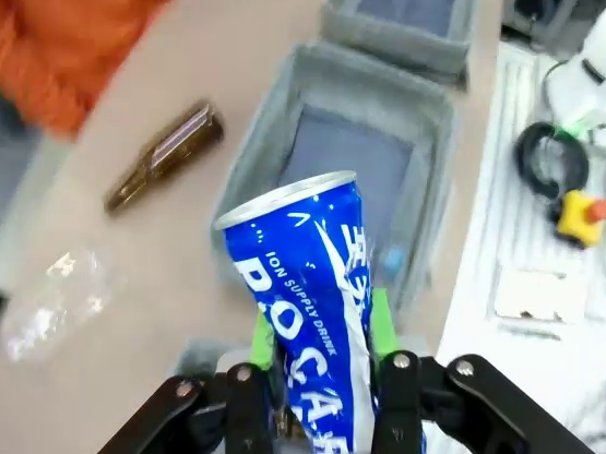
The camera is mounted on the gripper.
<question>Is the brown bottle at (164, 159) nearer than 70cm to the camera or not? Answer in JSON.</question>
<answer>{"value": true}</answer>
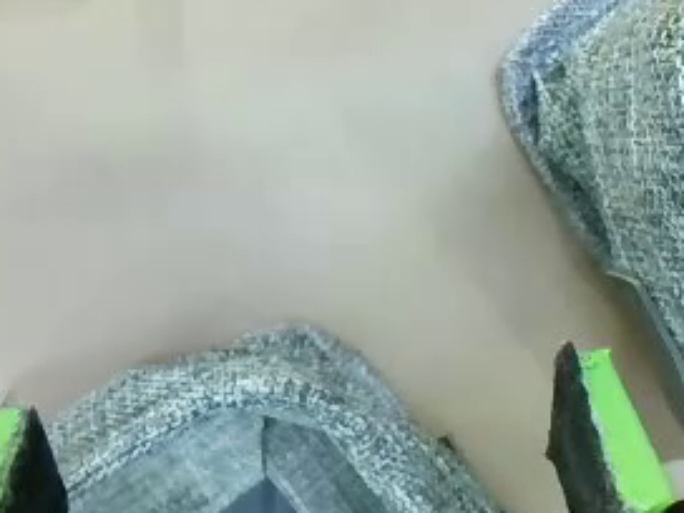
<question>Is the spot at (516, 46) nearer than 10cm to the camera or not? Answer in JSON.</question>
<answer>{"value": false}</answer>
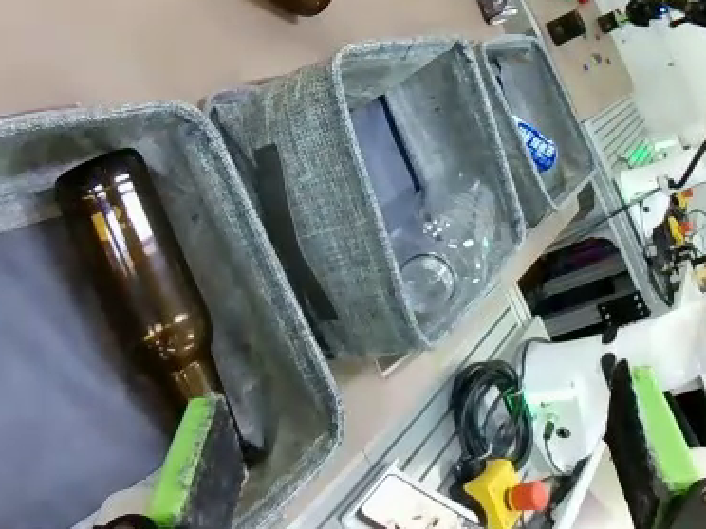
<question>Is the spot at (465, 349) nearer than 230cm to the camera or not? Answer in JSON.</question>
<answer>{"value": true}</answer>
